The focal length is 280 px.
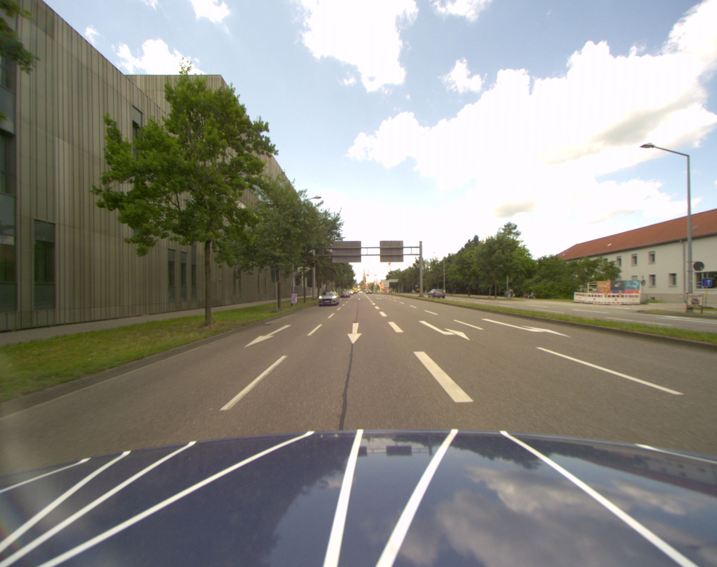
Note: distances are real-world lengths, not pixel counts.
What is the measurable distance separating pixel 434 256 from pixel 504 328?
62.9 metres

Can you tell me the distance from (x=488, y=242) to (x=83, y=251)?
136 feet

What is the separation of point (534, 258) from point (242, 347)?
5656cm

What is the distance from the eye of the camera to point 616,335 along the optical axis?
7860mm

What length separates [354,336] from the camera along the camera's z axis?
9.58 m

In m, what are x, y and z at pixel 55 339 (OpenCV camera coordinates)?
(-9.73, 1.81, 9.00)

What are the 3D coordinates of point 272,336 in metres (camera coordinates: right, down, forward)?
(-3.18, 1.99, 10.37)

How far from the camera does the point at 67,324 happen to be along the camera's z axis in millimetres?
12449

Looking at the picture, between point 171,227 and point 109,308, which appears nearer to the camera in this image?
point 171,227

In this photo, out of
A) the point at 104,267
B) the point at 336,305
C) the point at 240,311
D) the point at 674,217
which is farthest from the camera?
the point at 674,217

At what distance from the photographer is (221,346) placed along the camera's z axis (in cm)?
874

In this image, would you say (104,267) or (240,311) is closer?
(104,267)

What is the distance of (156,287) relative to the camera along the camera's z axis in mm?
17905

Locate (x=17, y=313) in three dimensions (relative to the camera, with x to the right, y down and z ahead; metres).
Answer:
(-12.94, 1.15, 10.71)

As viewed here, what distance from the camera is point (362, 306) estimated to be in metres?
25.7

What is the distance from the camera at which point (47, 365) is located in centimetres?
623

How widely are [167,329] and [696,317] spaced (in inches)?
1047

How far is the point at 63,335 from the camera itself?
10.6 meters

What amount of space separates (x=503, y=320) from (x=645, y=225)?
5957 centimetres

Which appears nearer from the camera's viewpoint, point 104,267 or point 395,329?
point 395,329

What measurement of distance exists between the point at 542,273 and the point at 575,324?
4096 centimetres

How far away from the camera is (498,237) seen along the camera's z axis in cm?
3989

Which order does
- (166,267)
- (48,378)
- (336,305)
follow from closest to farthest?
1. (48,378)
2. (166,267)
3. (336,305)
